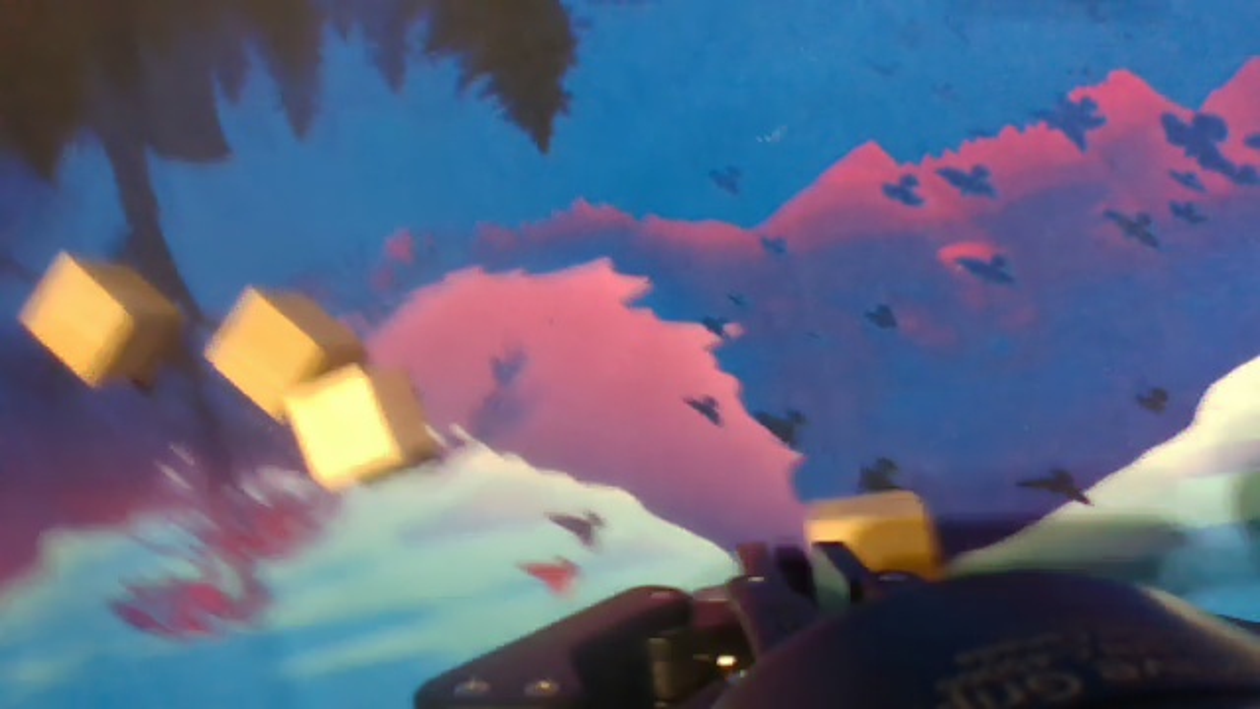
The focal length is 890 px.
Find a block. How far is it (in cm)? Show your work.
Position in the image: (99, 316)
Edge pixels: (65, 365), (140, 276)
Size in pixels = √((140 − 65)² + (365 − 276)²) = 116 px
Actual size ≈ 4.0 cm
Depth = focal length × actual size ÷ size in pixels = 890 × 4.0 ÷ 116 = 30.7 cm
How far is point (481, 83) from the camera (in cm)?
30.9
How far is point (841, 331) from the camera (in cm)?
28.8
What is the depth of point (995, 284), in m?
0.279
